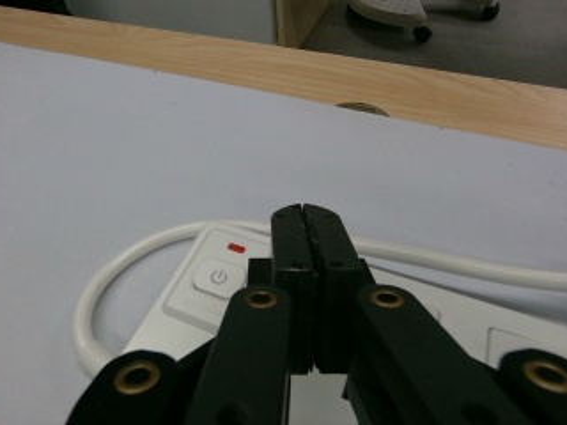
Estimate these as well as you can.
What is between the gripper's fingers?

Nothing visible; they look closed.

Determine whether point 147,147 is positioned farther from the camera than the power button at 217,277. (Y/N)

Y

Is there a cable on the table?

Yes, a white one.

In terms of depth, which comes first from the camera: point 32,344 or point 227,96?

Point 32,344

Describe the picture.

A closed black gripper is in front of a white power strip with a white cable, on a pale surface with a wooden edge, with part of a wheeled chair on the floor beyond.

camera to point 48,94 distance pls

26.6 centimeters

